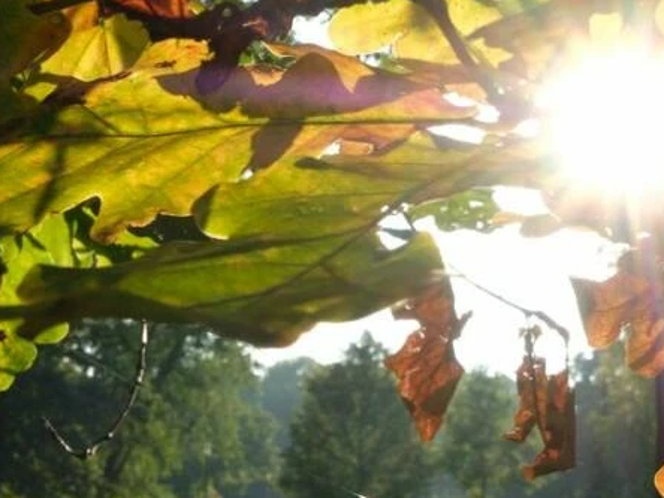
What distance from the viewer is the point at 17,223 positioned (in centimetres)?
82

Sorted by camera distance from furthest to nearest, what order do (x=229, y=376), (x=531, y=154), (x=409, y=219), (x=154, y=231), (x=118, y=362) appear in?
1. (x=229, y=376)
2. (x=118, y=362)
3. (x=154, y=231)
4. (x=409, y=219)
5. (x=531, y=154)

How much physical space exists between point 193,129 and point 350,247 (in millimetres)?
278

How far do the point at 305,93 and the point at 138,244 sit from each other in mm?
1179

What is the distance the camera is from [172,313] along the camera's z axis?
0.50m

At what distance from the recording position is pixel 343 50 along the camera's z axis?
41.2 inches

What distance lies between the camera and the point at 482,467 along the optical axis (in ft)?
159

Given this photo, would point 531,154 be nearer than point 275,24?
Yes

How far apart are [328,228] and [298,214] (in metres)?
0.04

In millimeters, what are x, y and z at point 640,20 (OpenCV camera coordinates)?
(222, -164, 805)

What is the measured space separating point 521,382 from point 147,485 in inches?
1800

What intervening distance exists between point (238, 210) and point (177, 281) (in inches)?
8.9

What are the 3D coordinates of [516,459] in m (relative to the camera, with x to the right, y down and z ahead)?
(9.76, 11.17, 57.24)

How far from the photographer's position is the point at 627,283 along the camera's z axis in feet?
2.80

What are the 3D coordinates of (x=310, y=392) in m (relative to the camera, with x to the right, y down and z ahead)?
(-0.99, 6.56, 49.15)

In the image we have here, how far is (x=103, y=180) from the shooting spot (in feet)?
2.94

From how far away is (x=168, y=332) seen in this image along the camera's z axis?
1678 inches

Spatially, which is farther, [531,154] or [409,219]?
[409,219]

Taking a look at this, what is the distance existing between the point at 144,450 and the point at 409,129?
4499cm

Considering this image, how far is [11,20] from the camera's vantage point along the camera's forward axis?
0.81 metres

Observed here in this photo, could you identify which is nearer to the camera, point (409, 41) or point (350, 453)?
point (409, 41)

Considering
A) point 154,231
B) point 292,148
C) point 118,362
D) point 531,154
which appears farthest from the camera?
point 118,362

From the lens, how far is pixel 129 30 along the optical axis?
3.39ft
